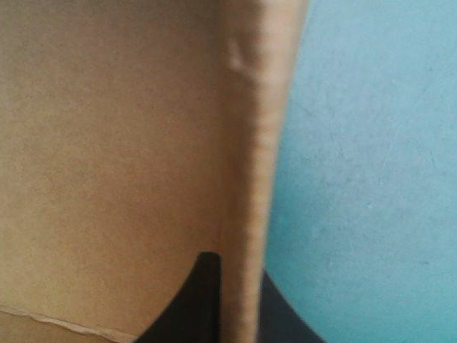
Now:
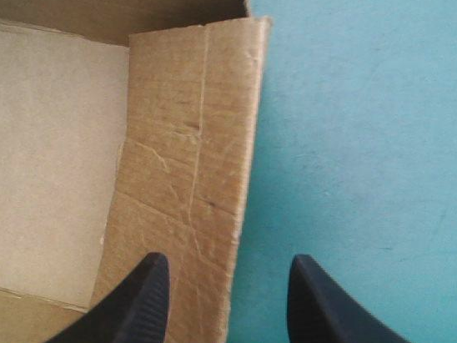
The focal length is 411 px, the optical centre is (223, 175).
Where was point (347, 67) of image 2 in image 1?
[406, 77]
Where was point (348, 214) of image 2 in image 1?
[397, 225]
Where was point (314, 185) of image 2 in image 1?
[365, 194]
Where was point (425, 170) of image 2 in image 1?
out of view
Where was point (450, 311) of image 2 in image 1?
out of view
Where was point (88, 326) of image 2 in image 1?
on the gripper
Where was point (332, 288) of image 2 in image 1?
on the gripper
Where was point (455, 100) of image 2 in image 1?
out of view
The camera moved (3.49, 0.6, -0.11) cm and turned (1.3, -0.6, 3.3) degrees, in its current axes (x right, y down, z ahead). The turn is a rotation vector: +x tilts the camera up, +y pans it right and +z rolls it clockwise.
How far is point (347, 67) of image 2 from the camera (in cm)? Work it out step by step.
In image 1: (406, 77)
Lens distortion: small
With the camera's turn undone = (406, 77) rotated by (-1.3, 0.6, -3.3) degrees = (404, 76)
Parallax in x = 404 − 347 = 57 px
Pixels from centre = 404 − 223 = 181 px
Depth = (focal length × move right − pixels from centre × move ahead) ÷ parallax = (411 × 3.49 − 181 × (-0.11)) ÷ 57 = (1434.39 − (-19.91)) ÷ 57 = 1454.3 ÷ 57 = 25.5 cm
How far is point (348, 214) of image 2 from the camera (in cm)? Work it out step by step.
In image 1: (397, 225)
Lens distortion: small
With the camera's turn undone = (397, 225) rotated by (-1.3, 0.6, -3.3) degrees = (405, 224)
Parallax in x = 405 − 348 = 57 px
Pixels from centre = 405 − 223 = 182 px
Depth = (focal length × move right − pixels from centre × move ahead) ÷ parallax = (411 × 3.49 − 182 × (-0.11)) ÷ 57 = (1434.39 − (-20.02)) ÷ 57 = 1454.41 ÷ 57 = 25.5 cm
